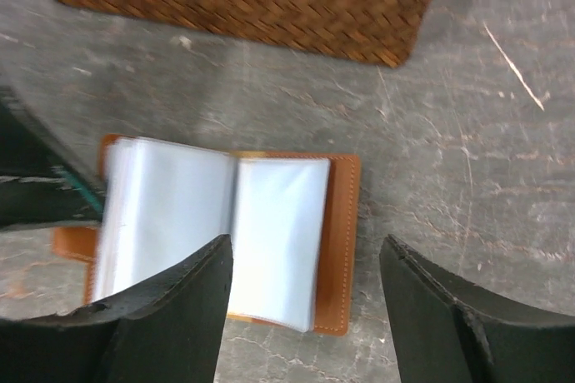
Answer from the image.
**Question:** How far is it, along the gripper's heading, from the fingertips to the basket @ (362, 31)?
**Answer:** 4.8 inches along the approach axis.

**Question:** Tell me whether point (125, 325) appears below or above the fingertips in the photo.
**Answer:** Point (125, 325) appears below the fingertips in the photo.

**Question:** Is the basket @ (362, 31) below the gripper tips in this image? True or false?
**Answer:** False.

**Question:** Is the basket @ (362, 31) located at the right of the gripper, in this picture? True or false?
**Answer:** True.

